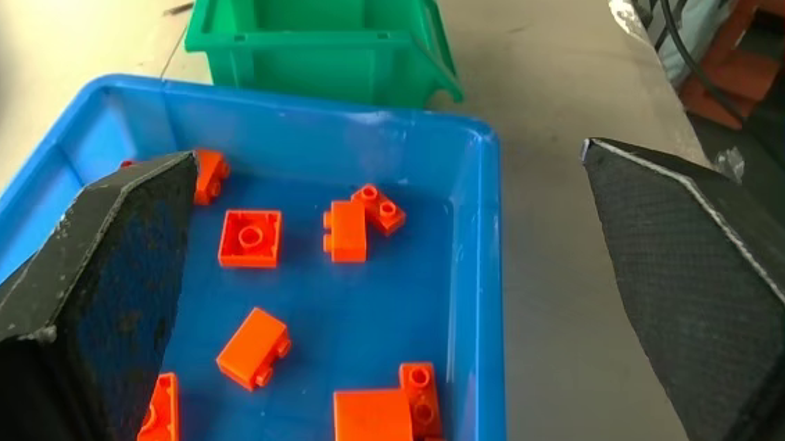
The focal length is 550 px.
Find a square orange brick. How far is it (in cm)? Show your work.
Location: (372, 419)
Endpoints: (334, 430), (411, 430)
Apparent size = 411 - 334 = 77 px
Physical size ~ 2.9 cm
Distance = focal length * physical size / apparent size = 550 * 2.9 / 77 = 20.7 cm
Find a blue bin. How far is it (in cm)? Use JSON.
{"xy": [423, 301], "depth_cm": 27.2}
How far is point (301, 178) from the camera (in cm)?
32.2
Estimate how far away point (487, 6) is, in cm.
46.1
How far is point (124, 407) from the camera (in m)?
0.067
